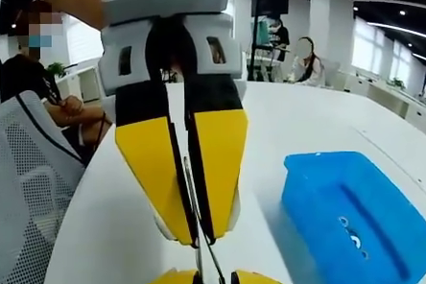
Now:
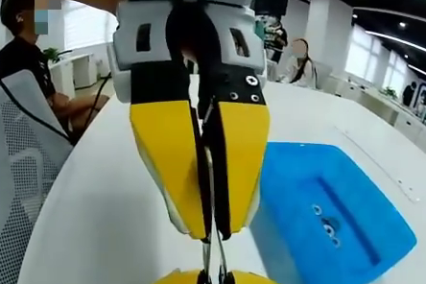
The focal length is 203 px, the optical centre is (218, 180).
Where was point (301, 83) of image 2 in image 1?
[311, 82]
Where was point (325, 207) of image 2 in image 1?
[352, 218]
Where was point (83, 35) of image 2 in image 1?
[88, 48]
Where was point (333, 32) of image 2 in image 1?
[336, 26]
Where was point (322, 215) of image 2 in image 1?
[349, 226]
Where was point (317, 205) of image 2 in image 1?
[343, 217]
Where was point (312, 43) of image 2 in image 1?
[316, 40]
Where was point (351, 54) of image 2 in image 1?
[356, 47]
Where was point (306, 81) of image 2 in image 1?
[316, 78]
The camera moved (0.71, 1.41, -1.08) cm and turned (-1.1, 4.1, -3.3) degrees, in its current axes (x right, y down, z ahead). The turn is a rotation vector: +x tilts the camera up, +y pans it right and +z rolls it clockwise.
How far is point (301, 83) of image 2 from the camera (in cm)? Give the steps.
Match in image 1: (311, 82)
Lens distortion: too large to triangulate
Estimated depth ≈ 194.1 cm
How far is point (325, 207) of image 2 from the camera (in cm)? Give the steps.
Match in image 1: (352, 218)
Lens distortion: too large to triangulate
Estimated depth ≈ 21.6 cm
